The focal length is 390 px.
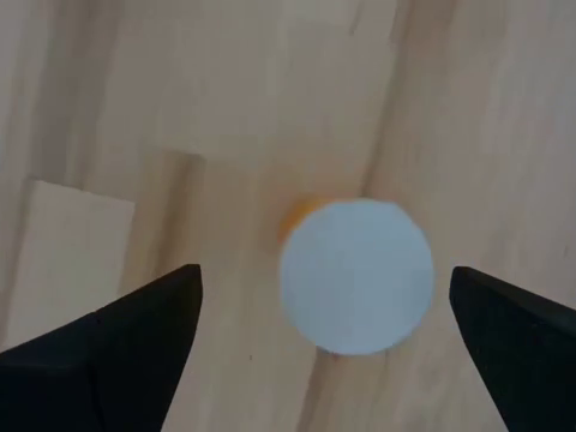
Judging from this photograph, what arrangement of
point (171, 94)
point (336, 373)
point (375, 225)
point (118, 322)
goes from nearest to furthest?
point (118, 322) < point (375, 225) < point (171, 94) < point (336, 373)

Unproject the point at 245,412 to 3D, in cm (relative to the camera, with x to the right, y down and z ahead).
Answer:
(-2.0, 9.2, 18.2)

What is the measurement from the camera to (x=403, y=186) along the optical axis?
0.174 m

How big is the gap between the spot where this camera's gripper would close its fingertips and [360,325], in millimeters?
14

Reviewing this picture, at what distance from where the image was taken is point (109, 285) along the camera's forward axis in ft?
0.554

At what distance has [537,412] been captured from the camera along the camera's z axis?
0.243 feet

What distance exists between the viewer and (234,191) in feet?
0.552

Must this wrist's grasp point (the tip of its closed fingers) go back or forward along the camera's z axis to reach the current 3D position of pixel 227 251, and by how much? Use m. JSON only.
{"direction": "forward", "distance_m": 0.062}

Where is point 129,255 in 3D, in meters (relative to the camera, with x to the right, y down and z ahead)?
(-0.068, 0.017, 0.168)

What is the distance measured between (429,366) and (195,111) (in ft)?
0.528

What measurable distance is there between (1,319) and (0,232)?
0.125 feet

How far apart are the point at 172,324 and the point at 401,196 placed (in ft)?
0.400

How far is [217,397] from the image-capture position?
0.180 meters

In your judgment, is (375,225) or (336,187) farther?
(336,187)

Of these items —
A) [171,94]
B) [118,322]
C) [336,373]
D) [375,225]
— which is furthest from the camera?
[336,373]

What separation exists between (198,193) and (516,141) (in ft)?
0.479

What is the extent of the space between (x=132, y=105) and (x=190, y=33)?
0.123ft

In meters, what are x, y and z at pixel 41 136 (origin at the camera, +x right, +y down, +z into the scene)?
(-0.100, -0.032, 0.159)

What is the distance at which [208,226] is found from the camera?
0.555ft

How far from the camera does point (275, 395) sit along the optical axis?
182 millimetres

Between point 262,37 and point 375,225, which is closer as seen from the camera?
point 375,225

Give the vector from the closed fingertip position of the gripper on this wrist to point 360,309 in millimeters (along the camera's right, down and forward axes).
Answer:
(7, 6, 0)

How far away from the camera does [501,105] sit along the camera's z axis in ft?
0.567

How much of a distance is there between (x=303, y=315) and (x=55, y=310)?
0.121 m

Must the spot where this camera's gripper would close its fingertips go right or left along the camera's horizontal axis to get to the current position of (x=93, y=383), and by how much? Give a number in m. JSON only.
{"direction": "left", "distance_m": 0.042}

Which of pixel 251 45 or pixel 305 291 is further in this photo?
pixel 251 45

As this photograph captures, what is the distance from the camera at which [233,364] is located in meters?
0.178
